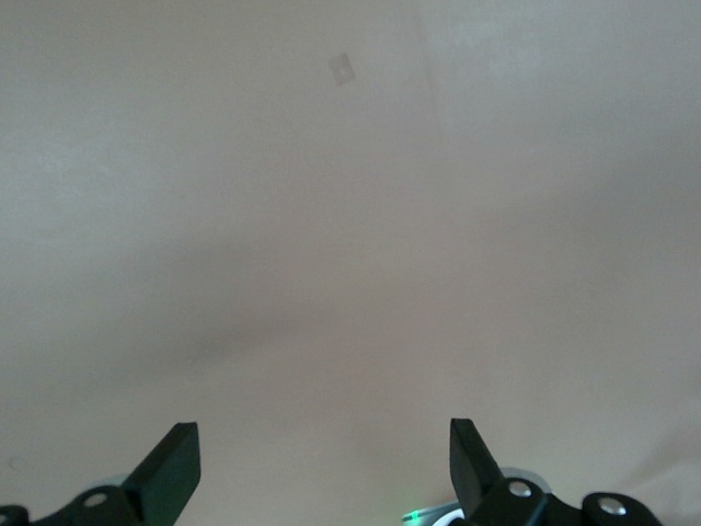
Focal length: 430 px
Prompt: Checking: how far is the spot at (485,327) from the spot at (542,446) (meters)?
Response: 0.230 m.

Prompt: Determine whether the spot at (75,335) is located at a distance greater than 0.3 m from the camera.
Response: Yes.

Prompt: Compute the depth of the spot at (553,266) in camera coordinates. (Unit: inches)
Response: 21.9 in.

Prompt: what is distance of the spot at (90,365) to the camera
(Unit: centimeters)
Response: 55.0 cm.

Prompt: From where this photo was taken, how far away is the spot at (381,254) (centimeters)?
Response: 53.5 cm.

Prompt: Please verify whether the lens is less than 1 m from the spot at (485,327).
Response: Yes.

